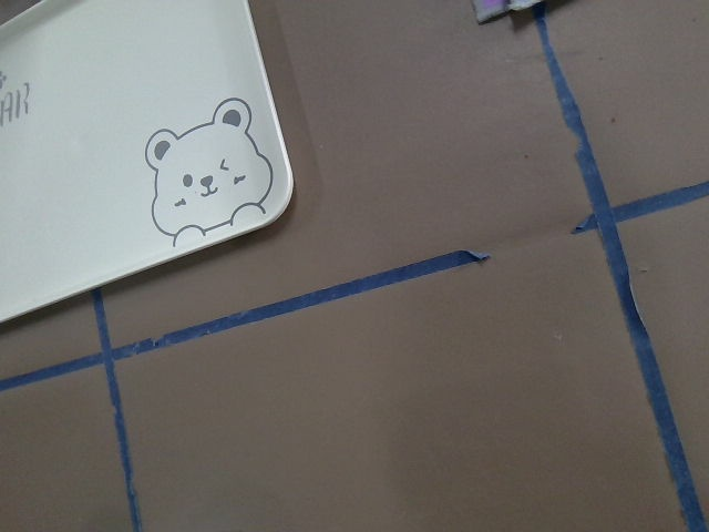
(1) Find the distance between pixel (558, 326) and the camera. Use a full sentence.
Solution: In camera coordinates, pixel (558, 326) has a depth of 32.4 centimetres.
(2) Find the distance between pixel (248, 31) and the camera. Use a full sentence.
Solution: In camera coordinates, pixel (248, 31) has a depth of 40.2 centimetres.
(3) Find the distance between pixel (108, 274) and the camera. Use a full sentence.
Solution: In camera coordinates, pixel (108, 274) has a depth of 43.2 centimetres.
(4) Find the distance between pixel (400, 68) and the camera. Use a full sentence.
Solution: In camera coordinates, pixel (400, 68) has a depth of 36.5 centimetres.
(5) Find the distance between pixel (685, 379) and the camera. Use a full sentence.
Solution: In camera coordinates, pixel (685, 379) has a depth of 30.0 centimetres.
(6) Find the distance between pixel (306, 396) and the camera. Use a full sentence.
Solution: In camera coordinates, pixel (306, 396) has a depth of 37.5 centimetres.
